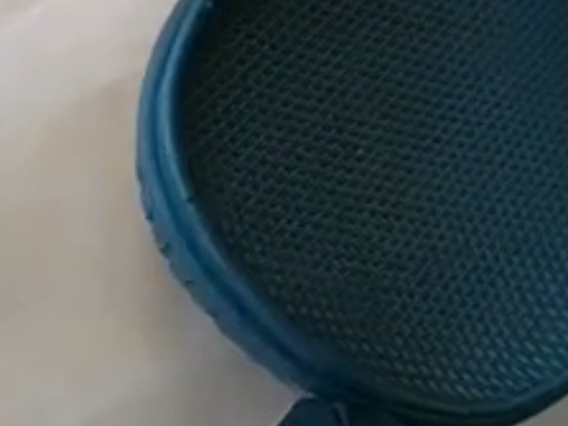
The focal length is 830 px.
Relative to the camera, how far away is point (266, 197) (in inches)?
4.91

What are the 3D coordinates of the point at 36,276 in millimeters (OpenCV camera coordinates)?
(-37, 10, 123)

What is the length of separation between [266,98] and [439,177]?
30 millimetres

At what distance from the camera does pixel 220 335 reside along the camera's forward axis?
12.8cm

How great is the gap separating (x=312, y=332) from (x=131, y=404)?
0.097 feet

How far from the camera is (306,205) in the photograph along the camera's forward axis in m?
0.13

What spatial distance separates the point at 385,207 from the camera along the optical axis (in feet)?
0.42

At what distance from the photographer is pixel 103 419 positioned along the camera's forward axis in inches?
4.79

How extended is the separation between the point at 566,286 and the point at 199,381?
6.0cm

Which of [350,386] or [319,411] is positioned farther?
[350,386]

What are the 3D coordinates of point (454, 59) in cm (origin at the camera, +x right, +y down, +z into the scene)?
(2.7, -2.4, 13.4)

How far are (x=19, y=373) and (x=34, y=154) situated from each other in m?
0.03

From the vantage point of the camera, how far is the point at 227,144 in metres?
0.12

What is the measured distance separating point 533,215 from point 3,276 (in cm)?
8.3

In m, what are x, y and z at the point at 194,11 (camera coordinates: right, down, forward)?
(-0.013, -0.029, 0.125)

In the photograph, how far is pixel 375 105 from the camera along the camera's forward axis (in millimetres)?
130

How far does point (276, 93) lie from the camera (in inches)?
5.02

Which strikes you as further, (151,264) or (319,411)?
(151,264)

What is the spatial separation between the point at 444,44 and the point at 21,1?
0.215 ft

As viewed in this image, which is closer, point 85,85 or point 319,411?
point 319,411

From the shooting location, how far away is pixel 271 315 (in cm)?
11.9
